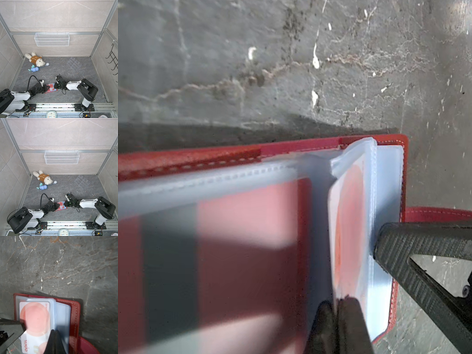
Operator: What distance separates pixel column 222, row 38 from the camera? Use a full sentence.
Robot: The image puts pixel column 222, row 38 at a depth of 8.3 cm.
Operator: Give me the range from the camera to the grey veined tabletop at column 138, row 29. Use a full sentence.
Robot: From where the picture was taken, the grey veined tabletop at column 138, row 29 is about 6.9 cm away.
Operator: In three-dimensional space, how far apart are pixel column 156, row 219 and the grey veined tabletop at column 138, row 29? Use a full sentence.
Robot: The 3D distance between pixel column 156, row 219 and the grey veined tabletop at column 138, row 29 comes to 3.8 cm.
Operator: How much extra depth does pixel column 381, row 124 have over pixel column 258, row 227? Use a full sentence.
Robot: Seen from the camera, pixel column 381, row 124 lies further off than pixel column 258, row 227 by about 6.1 cm.
Operator: Report the point-to-point distance between pixel column 402, row 247 and pixel column 222, row 38. Use a full sentence.
Robot: Going straight from pixel column 402, row 247 to pixel column 222, row 38 covers 11.0 cm.
Operator: Depth estimate for pixel column 402, row 247, please. Use a full sentence.
Robot: Seen from the camera, pixel column 402, row 247 lies at a depth of 13.9 cm.
Operator: I need to know: is pixel column 366, row 4 nearer the camera than pixel column 323, row 157 is?
Robot: No
Operator: Could you check if pixel column 156, row 219 is closer to the camera than 3 cm?
Robot: No
